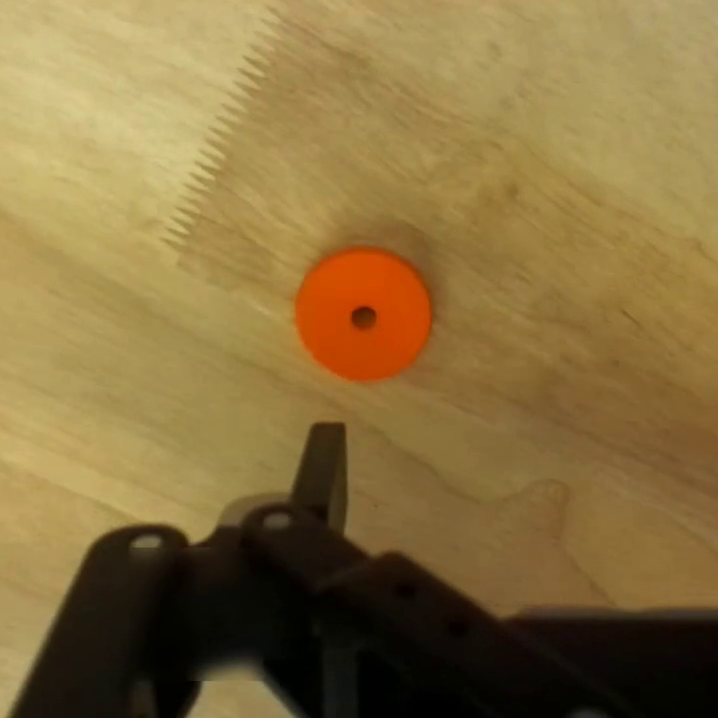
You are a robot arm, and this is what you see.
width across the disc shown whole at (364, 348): 1.4 in.
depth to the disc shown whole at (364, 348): 7.7 in.
